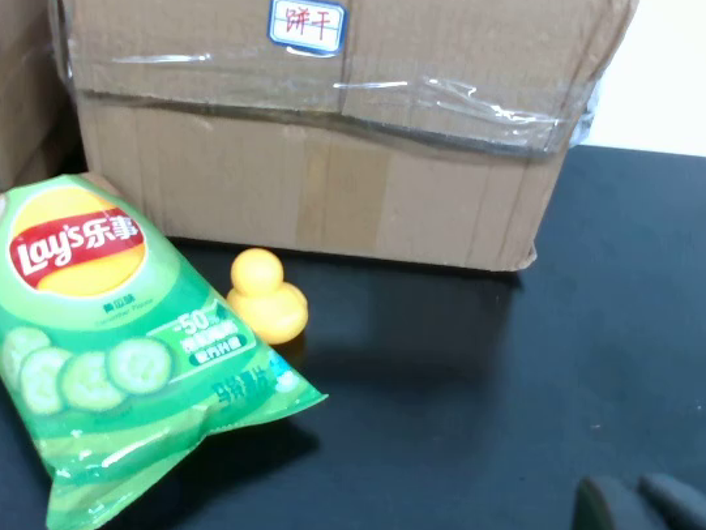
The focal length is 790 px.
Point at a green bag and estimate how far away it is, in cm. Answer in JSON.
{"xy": [125, 362], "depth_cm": 36.2}
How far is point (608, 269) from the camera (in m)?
0.526
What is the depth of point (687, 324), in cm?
49.2
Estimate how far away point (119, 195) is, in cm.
45.7
